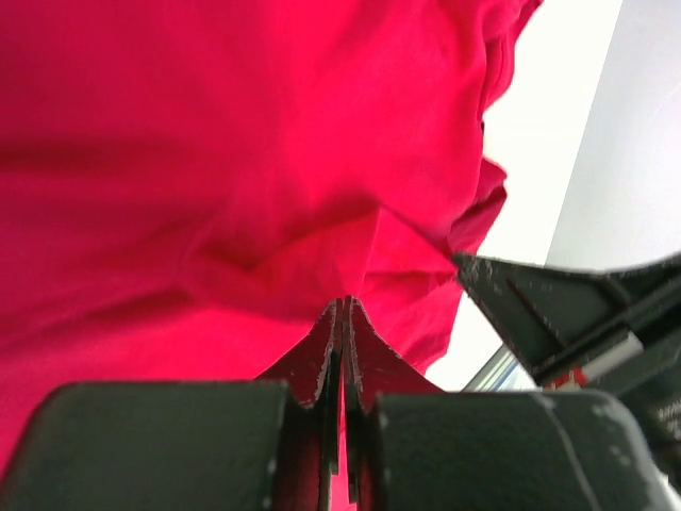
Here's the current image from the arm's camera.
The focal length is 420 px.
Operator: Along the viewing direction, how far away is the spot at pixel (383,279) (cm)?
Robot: approximately 21.6cm
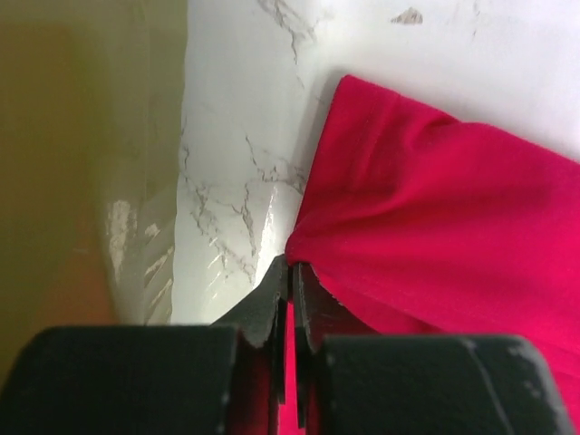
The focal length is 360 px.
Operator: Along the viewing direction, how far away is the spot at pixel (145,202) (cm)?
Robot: approximately 17.3cm
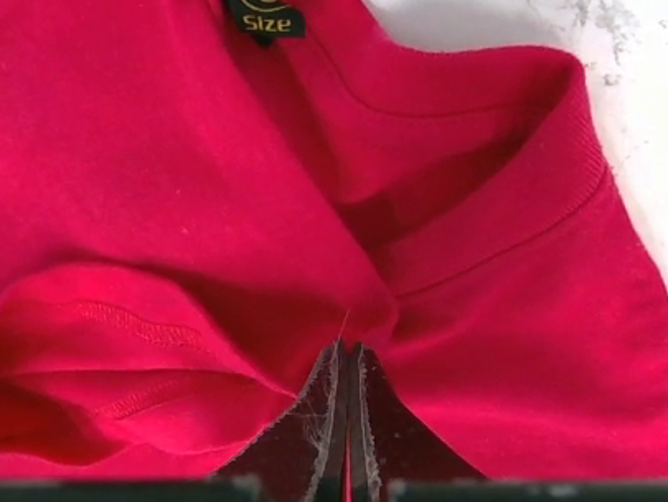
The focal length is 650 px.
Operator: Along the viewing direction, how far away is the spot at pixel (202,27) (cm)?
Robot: approximately 14.2cm
